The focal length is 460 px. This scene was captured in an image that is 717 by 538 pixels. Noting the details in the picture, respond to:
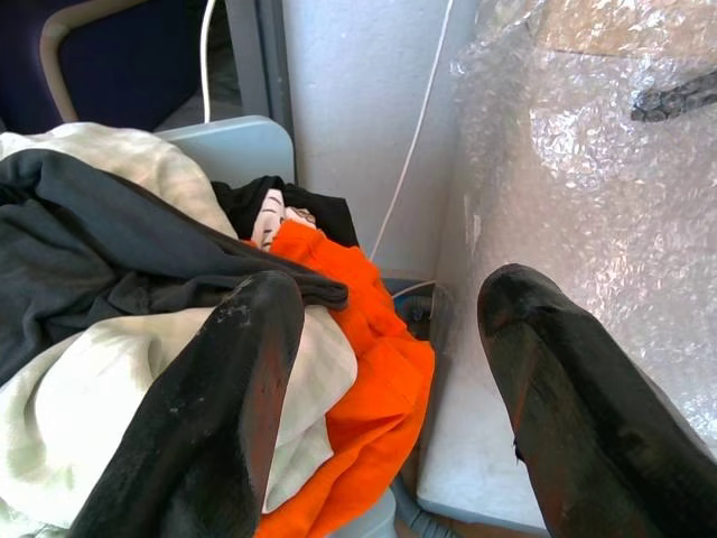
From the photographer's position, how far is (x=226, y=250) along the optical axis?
0.984 ft

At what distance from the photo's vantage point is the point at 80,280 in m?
0.253

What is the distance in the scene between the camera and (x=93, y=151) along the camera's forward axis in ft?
1.232

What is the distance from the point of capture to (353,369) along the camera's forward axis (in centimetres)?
24.8

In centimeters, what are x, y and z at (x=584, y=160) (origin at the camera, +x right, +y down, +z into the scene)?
(13.9, -6.8, 28.8)

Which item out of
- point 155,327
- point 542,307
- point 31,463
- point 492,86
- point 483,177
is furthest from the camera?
point 483,177

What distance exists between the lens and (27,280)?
24.0 centimetres

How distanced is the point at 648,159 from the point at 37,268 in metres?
0.357

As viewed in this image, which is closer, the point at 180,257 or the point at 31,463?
the point at 31,463

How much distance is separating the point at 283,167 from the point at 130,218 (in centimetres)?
26.2

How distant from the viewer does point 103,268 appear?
10.58 inches

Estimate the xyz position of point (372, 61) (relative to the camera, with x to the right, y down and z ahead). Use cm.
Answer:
(1.4, -36.1, 79.6)

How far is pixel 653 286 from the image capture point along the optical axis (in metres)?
0.312

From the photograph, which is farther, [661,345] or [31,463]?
[661,345]

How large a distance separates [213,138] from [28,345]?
0.301m

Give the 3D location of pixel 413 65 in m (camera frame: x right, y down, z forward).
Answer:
(0.086, -0.352, 0.792)

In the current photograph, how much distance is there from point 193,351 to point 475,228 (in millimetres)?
343

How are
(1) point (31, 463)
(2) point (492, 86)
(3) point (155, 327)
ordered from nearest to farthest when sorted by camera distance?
(1) point (31, 463), (3) point (155, 327), (2) point (492, 86)

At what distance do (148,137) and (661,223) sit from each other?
0.413 m

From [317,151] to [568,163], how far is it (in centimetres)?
67.9

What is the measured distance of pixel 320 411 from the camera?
22.1 cm

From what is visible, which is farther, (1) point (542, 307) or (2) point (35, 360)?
(2) point (35, 360)

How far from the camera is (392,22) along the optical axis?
2.471 ft
